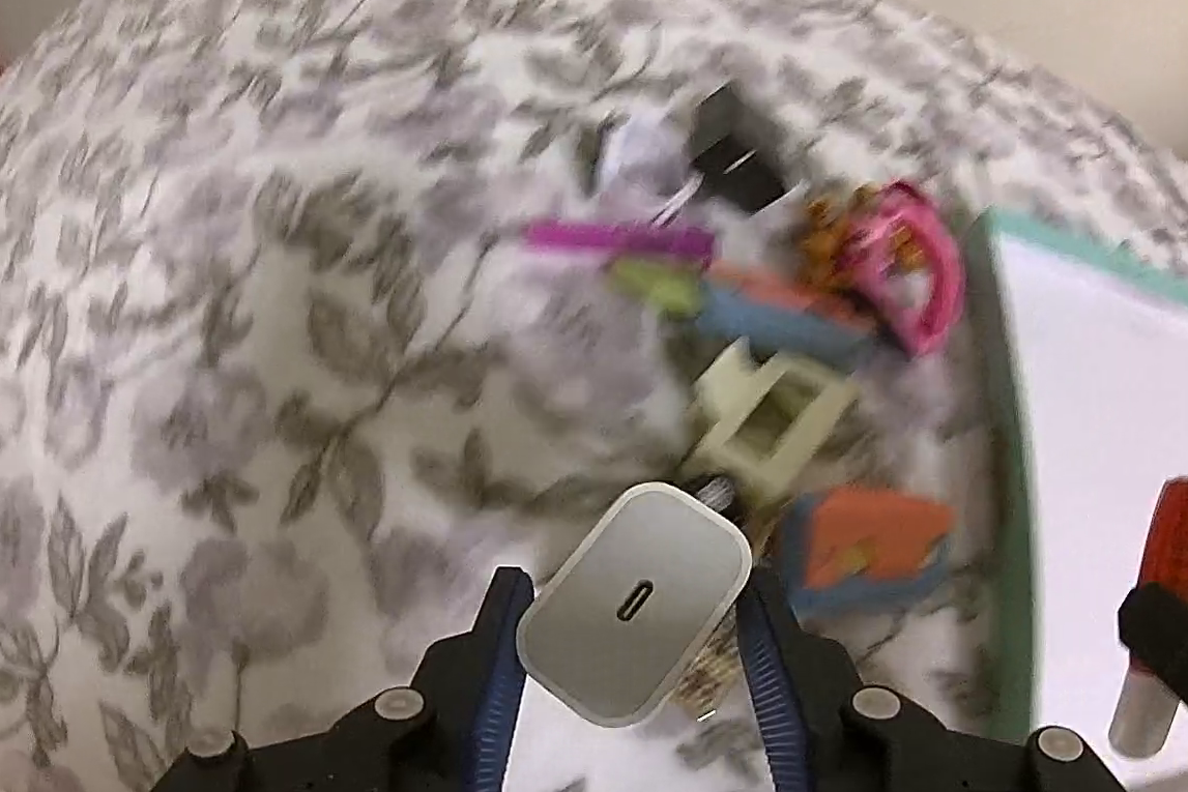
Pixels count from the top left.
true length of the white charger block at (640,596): 42mm
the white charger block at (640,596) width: 27mm
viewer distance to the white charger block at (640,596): 105mm
